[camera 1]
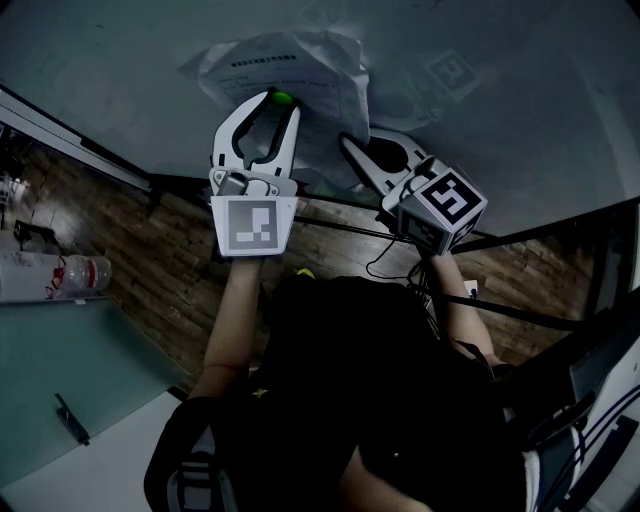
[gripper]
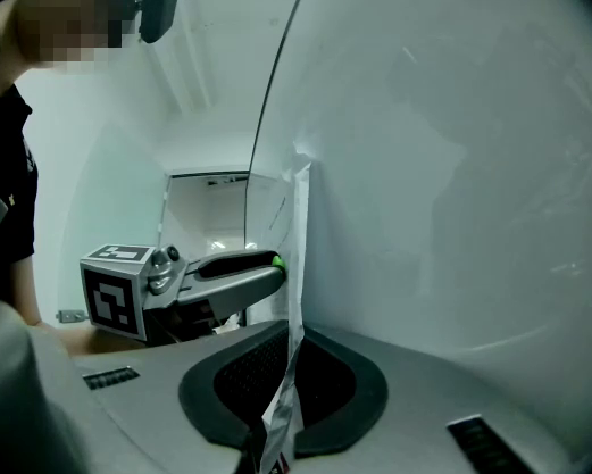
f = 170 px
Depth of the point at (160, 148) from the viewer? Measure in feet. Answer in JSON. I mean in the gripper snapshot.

{"result_ft": 5.2}

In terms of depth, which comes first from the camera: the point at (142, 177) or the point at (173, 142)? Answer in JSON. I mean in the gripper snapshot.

{"result": "point at (142, 177)"}

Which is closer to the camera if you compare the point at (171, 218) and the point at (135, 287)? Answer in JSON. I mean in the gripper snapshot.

{"result": "point at (135, 287)"}

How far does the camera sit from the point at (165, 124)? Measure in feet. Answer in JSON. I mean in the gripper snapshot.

{"result_ft": 5.4}

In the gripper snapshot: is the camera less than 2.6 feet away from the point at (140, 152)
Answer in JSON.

{"result": false}

